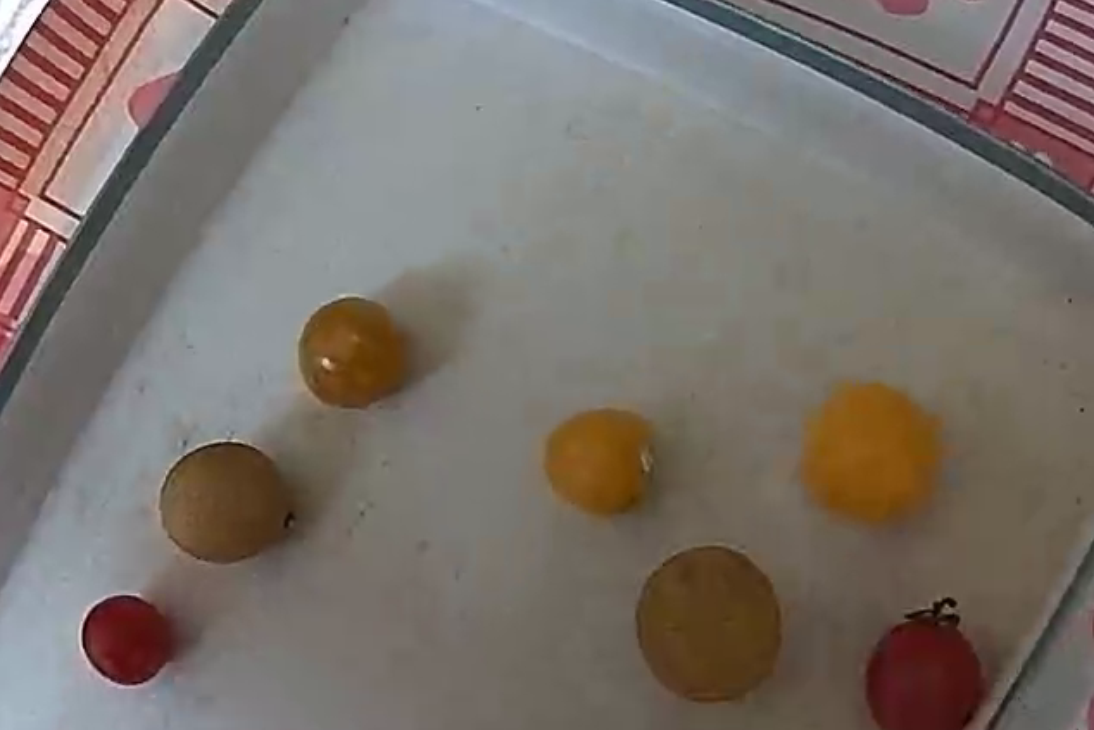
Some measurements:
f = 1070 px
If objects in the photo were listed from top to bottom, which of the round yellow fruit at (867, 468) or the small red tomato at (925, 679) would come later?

the small red tomato

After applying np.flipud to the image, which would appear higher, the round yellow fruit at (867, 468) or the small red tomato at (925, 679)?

the small red tomato

